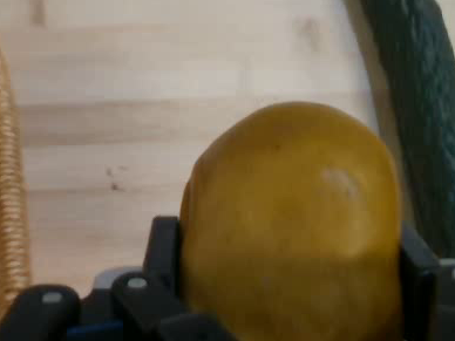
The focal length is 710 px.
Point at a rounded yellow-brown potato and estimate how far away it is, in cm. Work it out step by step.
Pixel: (291, 226)
Edges: (182, 231), (400, 231)
Size in the image = 400 - 182 = 218 px
Real size ≈ 4.9 cm
Depth = focal length × real size / size in the image = 710 × 4.9 / 218 = 16.0 cm
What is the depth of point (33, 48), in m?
0.40
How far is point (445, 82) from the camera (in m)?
0.36
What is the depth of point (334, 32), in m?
0.40
